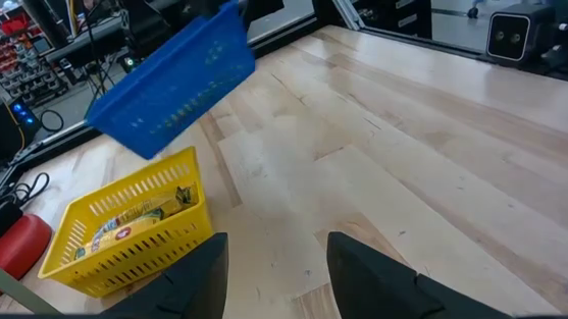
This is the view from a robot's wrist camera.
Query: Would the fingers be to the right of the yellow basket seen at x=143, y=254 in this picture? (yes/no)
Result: yes
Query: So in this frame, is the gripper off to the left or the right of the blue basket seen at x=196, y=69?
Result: right
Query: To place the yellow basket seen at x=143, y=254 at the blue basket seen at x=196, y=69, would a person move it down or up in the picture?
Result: up
